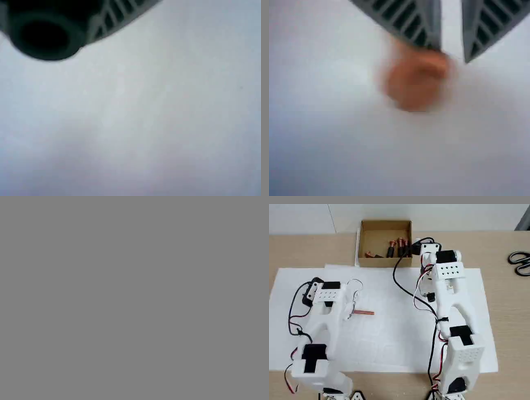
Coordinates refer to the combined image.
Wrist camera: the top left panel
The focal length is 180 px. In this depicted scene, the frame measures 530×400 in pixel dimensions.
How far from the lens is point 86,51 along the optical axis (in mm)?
177

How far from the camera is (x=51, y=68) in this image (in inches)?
7.22

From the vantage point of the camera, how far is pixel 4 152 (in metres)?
0.221

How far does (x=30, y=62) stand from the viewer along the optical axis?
18.2 cm

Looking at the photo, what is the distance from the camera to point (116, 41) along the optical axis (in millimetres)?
172
